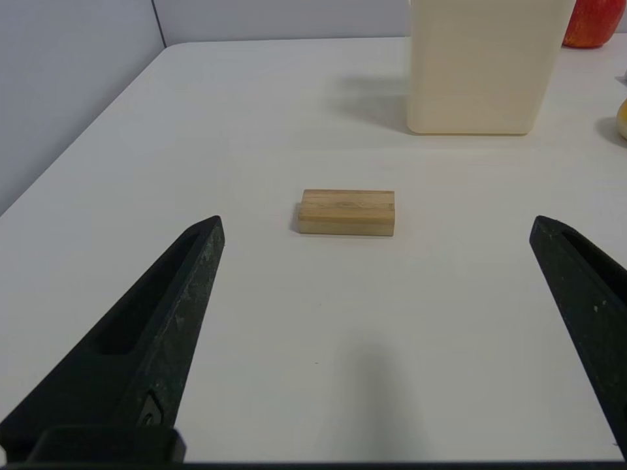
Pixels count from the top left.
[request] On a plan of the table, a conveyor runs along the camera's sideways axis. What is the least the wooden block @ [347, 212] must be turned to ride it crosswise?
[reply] 76 degrees.
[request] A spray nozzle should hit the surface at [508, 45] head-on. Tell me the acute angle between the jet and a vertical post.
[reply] 85 degrees.
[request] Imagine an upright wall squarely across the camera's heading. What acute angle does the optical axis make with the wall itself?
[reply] 49 degrees.
